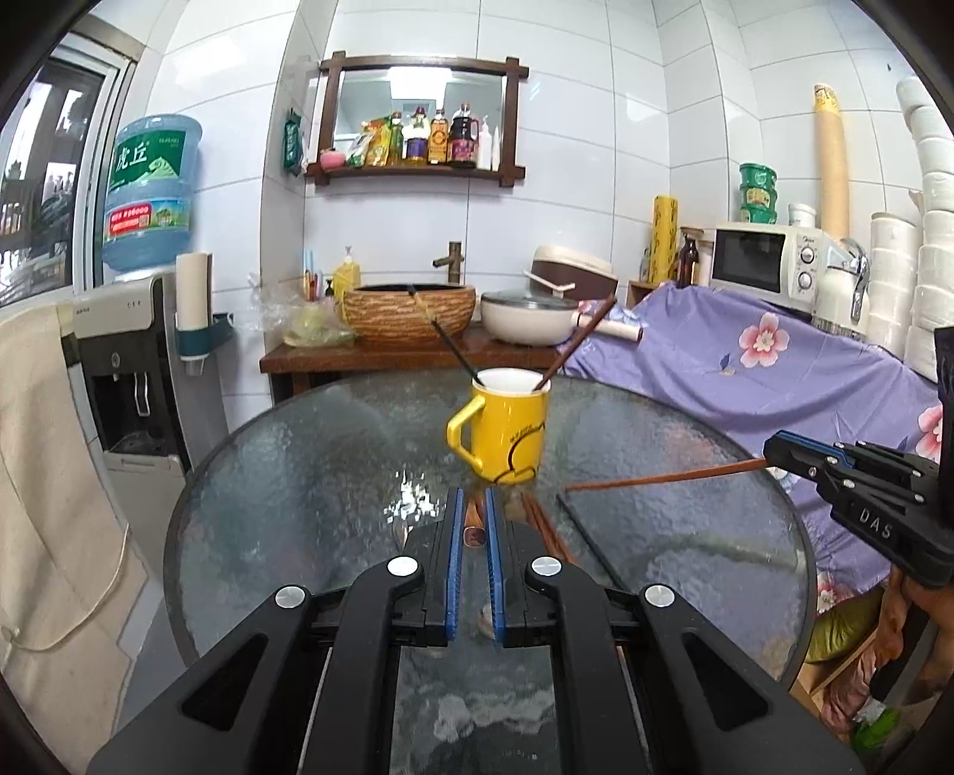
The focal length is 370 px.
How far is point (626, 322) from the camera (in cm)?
93.9
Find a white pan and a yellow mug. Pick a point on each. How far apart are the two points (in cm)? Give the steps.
White pan: pixel (528, 316), depth ≈ 92.5 cm
Yellow mug: pixel (504, 433), depth ≈ 37.7 cm
Gap across the image ≈ 27.3 cm
Depth gap = 92.5 - 37.7 = 54.8 cm
Straight-line distance = sqrt(gap across the image^2 + depth gap^2) = sqrt(27.3^2 + 54.8^2) = 61.2 cm
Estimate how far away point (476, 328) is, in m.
1.18
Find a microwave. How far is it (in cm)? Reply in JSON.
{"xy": [770, 263], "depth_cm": 77.3}
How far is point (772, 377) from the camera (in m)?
0.68
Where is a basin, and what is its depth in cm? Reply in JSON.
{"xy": [412, 310], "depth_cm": 88.1}
